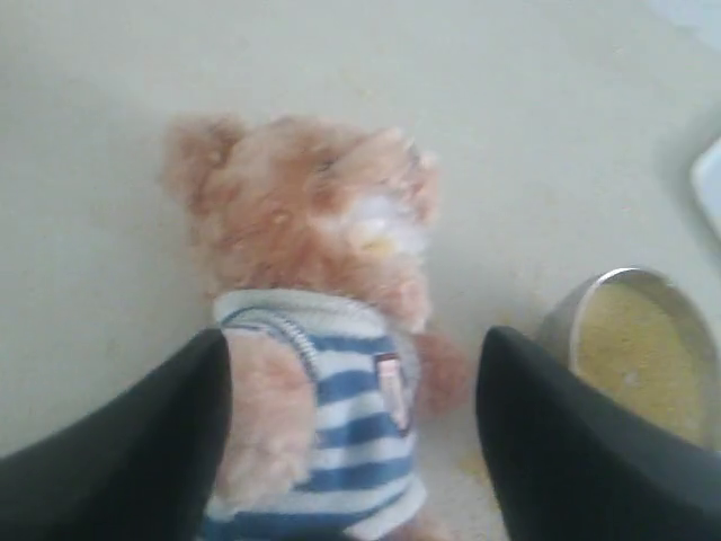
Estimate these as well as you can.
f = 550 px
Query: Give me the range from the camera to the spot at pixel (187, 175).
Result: Looks like 27.2 centimeters.
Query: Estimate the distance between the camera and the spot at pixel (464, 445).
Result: I'd estimate 34.6 centimeters.
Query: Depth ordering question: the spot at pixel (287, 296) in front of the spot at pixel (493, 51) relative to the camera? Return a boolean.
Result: True
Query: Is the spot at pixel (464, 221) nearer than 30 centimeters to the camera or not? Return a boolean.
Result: False
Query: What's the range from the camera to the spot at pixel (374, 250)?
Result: Around 25.5 centimeters.
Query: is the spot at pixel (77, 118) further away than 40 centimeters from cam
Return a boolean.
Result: False
